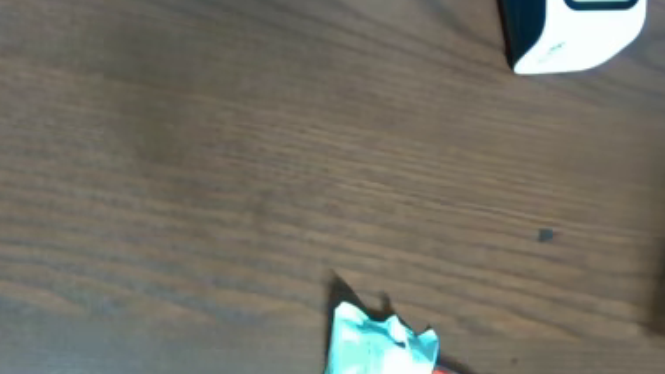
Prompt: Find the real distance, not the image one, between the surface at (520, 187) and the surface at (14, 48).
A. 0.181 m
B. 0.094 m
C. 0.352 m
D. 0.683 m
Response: C. 0.352 m

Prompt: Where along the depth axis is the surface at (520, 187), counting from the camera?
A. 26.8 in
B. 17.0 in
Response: B. 17.0 in

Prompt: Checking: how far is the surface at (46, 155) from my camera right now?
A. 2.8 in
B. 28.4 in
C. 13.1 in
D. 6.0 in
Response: C. 13.1 in

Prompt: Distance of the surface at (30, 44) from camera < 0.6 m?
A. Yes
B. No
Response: A. Yes

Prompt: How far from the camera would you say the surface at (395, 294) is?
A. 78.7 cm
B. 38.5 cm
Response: B. 38.5 cm

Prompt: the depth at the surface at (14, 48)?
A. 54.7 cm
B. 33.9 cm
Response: B. 33.9 cm

